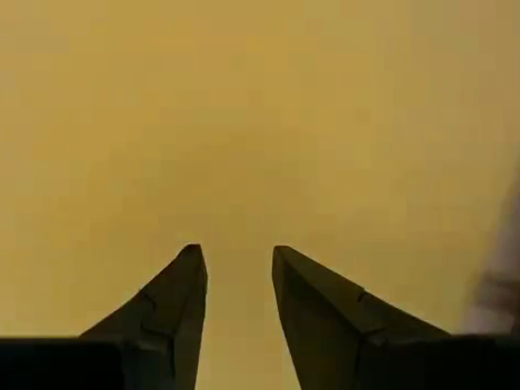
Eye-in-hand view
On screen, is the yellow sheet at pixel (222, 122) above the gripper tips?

Yes.

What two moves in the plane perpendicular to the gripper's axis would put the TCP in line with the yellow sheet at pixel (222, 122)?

The in-plane displacement from the gripper axis to the yellow sheet at pixel (222, 122) amounts to 0.2 in to the left and 1.3 in up.

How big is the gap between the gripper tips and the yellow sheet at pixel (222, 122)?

The fingertips are 2.8 in from the yellow sheet at pixel (222, 122).

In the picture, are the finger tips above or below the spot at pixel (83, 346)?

The finger tips appear above the spot at pixel (83, 346) in the picture.

